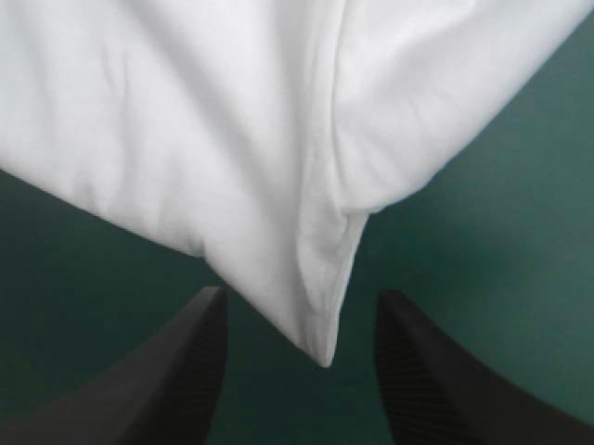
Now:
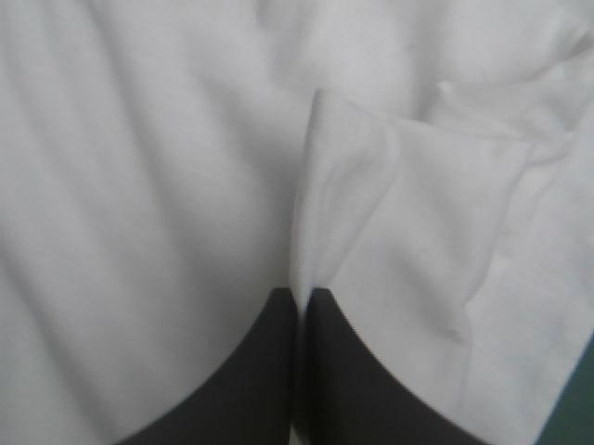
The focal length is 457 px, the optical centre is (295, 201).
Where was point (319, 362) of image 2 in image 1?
on the gripper
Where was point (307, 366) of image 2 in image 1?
on the gripper
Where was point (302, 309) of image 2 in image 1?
on the gripper
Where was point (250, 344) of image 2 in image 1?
on the gripper
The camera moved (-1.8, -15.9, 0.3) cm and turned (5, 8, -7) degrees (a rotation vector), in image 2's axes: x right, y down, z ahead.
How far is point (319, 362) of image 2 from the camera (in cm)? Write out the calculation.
In image 1: it moves with the camera, so can't triangulate
Depth by eye ≈ 8.4 cm
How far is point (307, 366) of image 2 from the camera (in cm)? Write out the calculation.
In image 1: it moves with the camera, so can't triangulate
Depth by eye ≈ 10.2 cm
